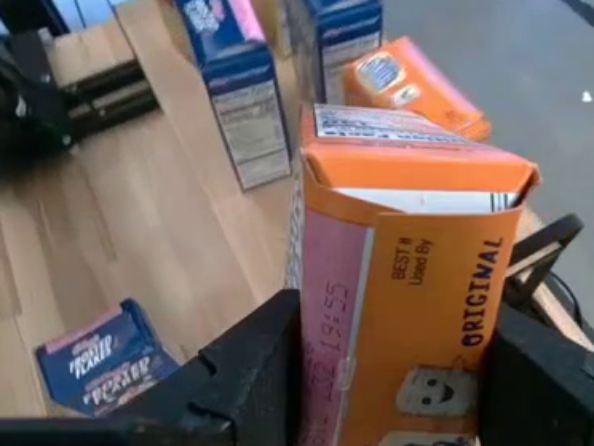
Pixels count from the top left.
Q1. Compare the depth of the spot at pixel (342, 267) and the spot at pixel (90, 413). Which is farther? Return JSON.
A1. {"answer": "spot at pixel (90, 413)"}

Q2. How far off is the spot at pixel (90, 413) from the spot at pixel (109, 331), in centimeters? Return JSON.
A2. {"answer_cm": 7.5}

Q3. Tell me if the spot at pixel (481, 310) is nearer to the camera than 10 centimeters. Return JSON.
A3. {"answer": true}

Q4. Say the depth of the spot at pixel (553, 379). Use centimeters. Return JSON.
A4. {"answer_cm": 6.4}

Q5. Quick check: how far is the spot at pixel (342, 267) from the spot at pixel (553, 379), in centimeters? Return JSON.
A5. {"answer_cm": 3.2}

